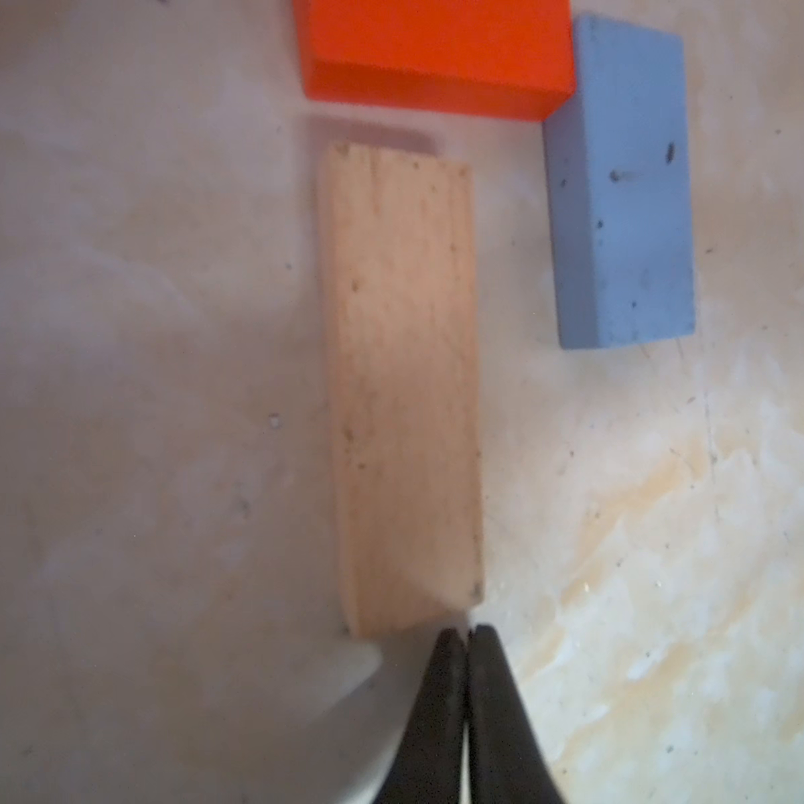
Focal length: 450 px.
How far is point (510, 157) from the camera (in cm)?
9.7
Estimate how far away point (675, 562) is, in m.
0.127
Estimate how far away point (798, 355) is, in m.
0.146
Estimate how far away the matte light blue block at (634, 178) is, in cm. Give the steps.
True size ≈ 3.1 cm
Endpoints: (547, 183), (689, 176)
Apparent size = √((689 - 547)² + (183 - 176)²) = 142 px
Distance = focal length · true size / apparent size = 450 · 3.1 / 142 = 9.8 cm
